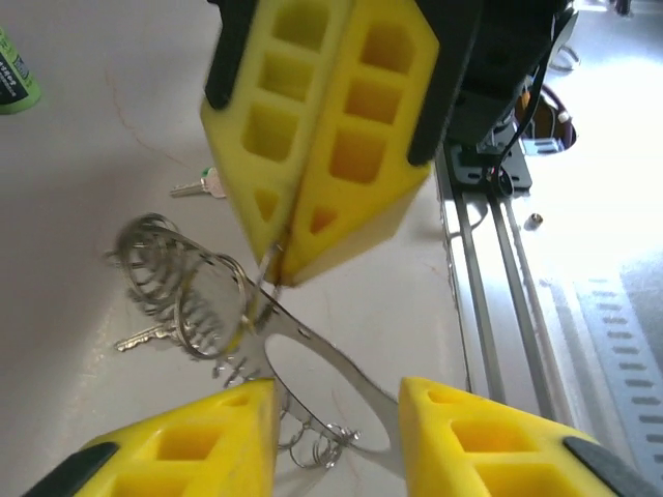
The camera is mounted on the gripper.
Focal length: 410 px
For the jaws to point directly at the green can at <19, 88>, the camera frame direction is up.
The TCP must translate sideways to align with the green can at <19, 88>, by 28.6 cm to the left.
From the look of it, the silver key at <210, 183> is 33.3 cm from the camera.
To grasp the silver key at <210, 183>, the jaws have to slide left.
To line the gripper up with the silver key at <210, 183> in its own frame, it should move 10.3 cm to the left and 2.5 cm down.
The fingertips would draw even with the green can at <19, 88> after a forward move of 31.8 cm.
